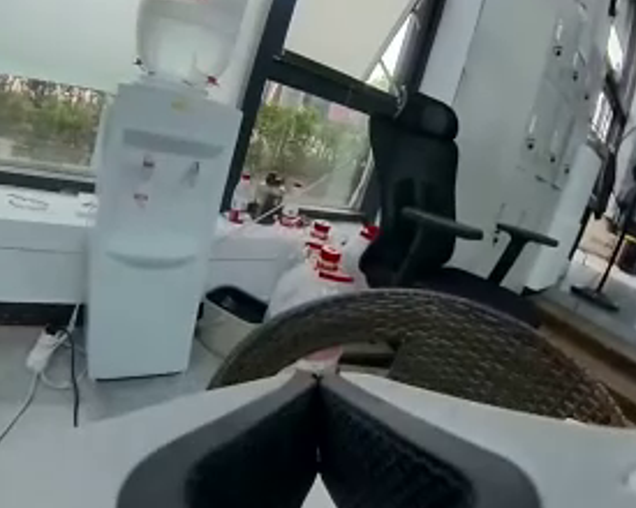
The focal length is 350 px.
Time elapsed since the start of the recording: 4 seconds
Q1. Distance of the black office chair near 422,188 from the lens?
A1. Somewhere near 131.2 centimetres.

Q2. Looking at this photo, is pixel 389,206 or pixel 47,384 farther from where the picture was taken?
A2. I think pixel 389,206.

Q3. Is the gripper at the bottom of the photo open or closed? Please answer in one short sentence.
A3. The gripper is closed, with its finger tips touching.

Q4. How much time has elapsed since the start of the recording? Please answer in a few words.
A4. 4 seconds

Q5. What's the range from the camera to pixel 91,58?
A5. I'd estimate 99.5 centimetres.

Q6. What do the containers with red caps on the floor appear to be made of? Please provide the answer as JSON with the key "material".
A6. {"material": "plastic"}

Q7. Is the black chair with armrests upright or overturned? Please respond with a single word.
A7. Upright

